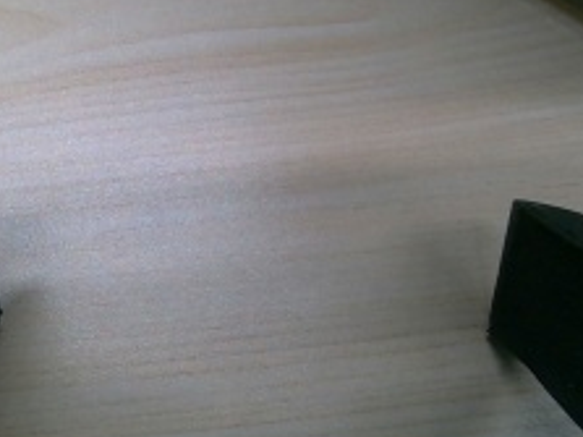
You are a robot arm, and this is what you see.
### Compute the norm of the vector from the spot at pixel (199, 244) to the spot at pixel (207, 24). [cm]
6.0 centimeters

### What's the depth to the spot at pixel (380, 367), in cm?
11.7 centimeters

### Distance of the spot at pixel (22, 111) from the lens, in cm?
12.6 centimeters

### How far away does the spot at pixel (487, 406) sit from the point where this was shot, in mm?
118 millimeters

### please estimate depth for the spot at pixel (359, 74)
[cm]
14.5 centimeters

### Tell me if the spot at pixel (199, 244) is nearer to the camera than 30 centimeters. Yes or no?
yes

